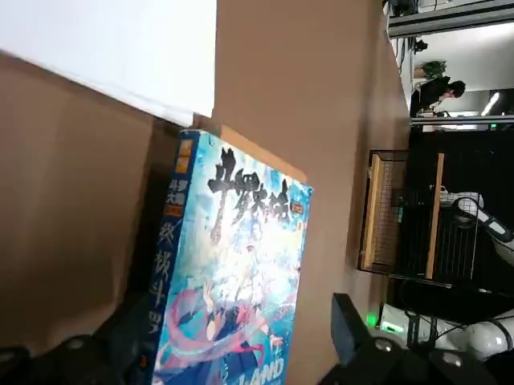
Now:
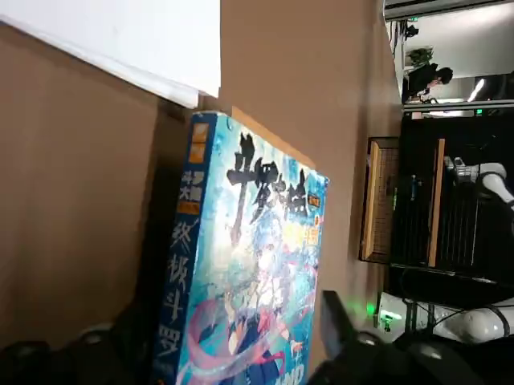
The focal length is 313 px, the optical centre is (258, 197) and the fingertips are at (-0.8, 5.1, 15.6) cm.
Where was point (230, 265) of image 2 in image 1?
[209, 261]
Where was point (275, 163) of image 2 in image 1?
[256, 173]
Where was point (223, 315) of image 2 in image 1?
[202, 305]
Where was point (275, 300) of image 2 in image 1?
[254, 296]
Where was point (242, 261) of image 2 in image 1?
[221, 259]
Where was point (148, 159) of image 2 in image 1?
[143, 170]
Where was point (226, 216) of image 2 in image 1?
[207, 219]
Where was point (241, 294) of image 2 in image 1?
[219, 287]
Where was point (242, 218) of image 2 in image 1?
[222, 221]
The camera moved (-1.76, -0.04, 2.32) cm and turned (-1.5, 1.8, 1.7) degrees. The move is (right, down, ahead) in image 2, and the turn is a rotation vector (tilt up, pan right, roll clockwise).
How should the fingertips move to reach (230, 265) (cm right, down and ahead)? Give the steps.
Same point in image 1: (209, 261)
Lens distortion: small
Corrected for the turn = (209, 261) rotated by (1.5, -1.8, -1.7) degrees = (201, 254)
Disparity in x = 201 - 230 = -29 px
Pixels from centre = 201 - 258 = -57 px
Depth = (focal length * move right - pixels from centre * move ahead) / disparity = (313 * (-1.76) - (-57) * 2.32) / (-29) = (-550.88 - (-132.24)) / (-29) = -418.64 / (-29) = 14.4 cm
Right of the camera = (x - centre x) * depth / focal length = (230 - 258) * 14.4 / 313 = -1.3 cm
Down from the camera = (y - centre y) * depth / focal length = (265 - 197) * 14.4 / 313 = 3.1 cm
From the fingertips = (right, down, depth) - fingertips = (-1.3, 3.1, 14.4) - (-0.8, 5.1, 15.6) = (-0.5, -2.0, -1.2) cm
Would the fingertips close on that exact spot? no
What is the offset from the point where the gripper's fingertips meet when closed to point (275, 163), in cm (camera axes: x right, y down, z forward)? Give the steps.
Same point in image 1: (256, 173)
Lens distortion: small
Corrected for the turn = (256, 173) rotated by (1.5, -1.8, -1.7) degrees = (245, 165)
Disparity in x = 245 - 275 = -30 px
Pixels from centre = 245 - 258 = -13 px
Depth = (focal length * move right - pixels from centre * move ahead) / disparity = (313 * (-1.76) - (-13) * 2.32) / (-30) = (-550.88 - (-30.16)) / (-30) = -520.72 / (-30) = 17.4 cm
Right of the camera = (x - centre x) * depth / focal length = (275 - 258) * 17.4 / 313 = 0.9 cm
Down from the camera = (y - centre y) * depth / focal length = (163 - 197) * 17.4 / 313 = -1.9 cm
From the fingertips = (right, down, depth) - fingertips = (0.9, -1.9, 17.4) - (-0.8, 5.1, 15.6) = (1.7, -7.0, 1.8) cm
Would the fingertips close on that exact spot? no
